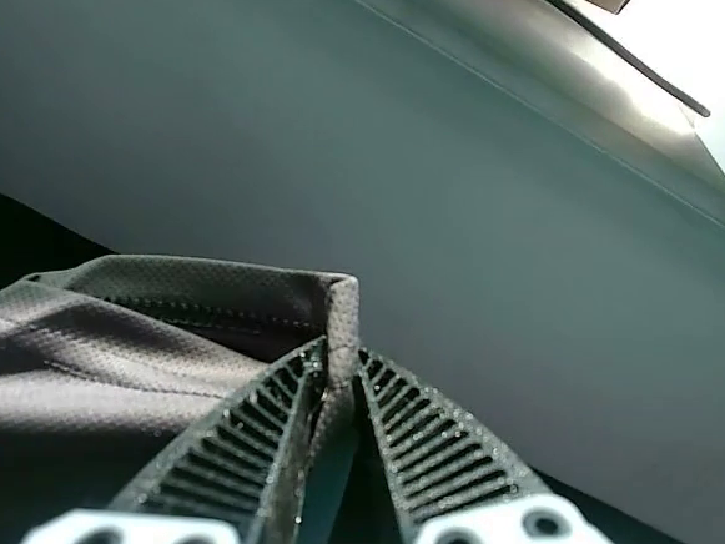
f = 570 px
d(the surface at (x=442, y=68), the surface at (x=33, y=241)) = 11.9 inches
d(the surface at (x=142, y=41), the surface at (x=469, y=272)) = 10.7 inches
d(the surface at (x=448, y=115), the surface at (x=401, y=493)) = 11.2 inches
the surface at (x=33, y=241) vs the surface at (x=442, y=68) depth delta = 3.0 inches
